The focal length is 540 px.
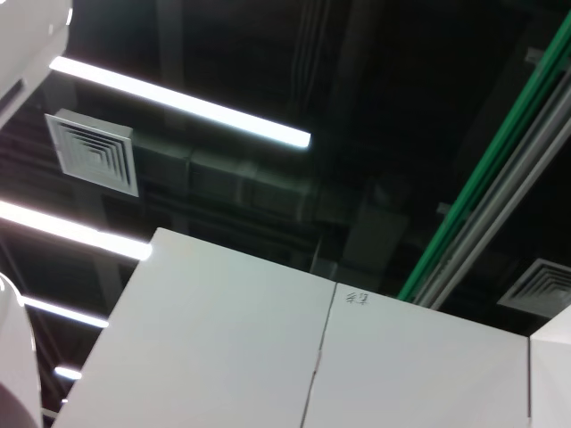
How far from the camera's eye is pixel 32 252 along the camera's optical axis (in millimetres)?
3895

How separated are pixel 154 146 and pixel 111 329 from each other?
6.731 ft

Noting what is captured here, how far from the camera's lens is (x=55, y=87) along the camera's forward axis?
286.1 cm

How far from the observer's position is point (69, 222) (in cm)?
334.9

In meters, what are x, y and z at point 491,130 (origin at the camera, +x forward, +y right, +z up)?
(2.449, 0.898, 0.382)

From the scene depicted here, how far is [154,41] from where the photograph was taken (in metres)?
2.60

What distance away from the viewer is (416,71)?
7.697 feet

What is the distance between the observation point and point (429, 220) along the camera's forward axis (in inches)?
114.08

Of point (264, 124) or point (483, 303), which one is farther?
point (483, 303)

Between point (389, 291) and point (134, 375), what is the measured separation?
103.72 inches

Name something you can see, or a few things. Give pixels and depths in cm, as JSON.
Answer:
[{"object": "air vent", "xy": [94, 152], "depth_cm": 301.2}]

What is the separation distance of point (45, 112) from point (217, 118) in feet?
3.31

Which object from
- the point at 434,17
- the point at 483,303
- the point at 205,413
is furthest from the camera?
the point at 483,303

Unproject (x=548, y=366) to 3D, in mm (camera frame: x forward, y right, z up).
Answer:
(1025, 482, -283)

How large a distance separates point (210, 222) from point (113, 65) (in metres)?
1.06

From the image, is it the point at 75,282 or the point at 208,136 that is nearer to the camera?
the point at 208,136

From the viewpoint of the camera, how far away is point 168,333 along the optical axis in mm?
995

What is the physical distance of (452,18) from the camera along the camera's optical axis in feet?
7.09
